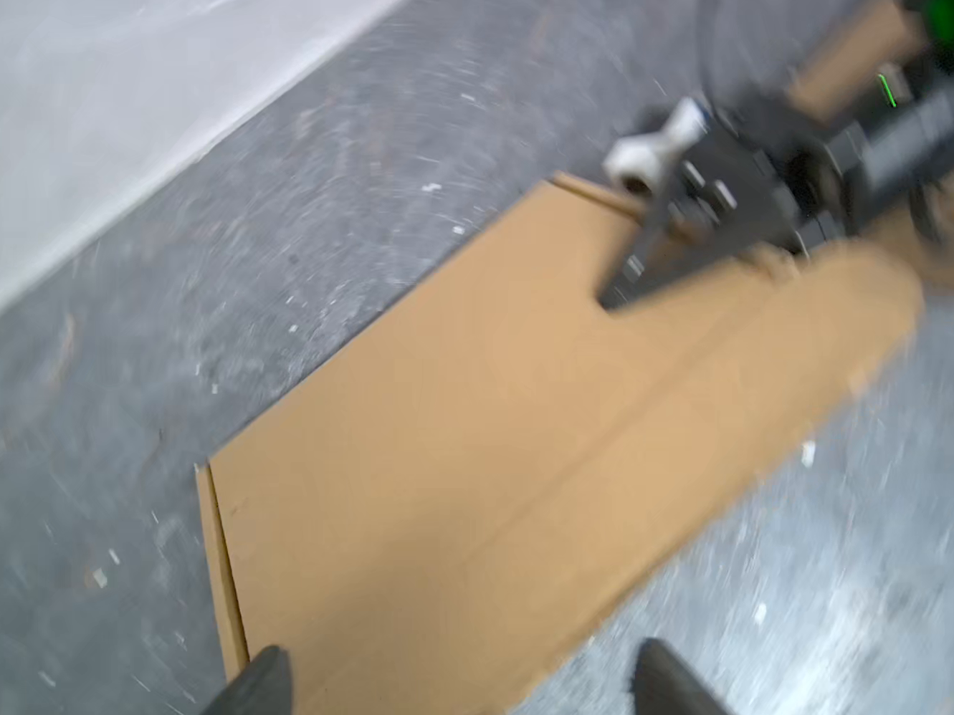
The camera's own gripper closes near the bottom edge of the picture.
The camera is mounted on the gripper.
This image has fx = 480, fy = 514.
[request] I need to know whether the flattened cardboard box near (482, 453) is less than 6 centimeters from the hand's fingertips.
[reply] Nope
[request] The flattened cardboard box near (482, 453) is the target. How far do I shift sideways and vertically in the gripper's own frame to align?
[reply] 1.1 centimeters right, 2.7 centimeters down
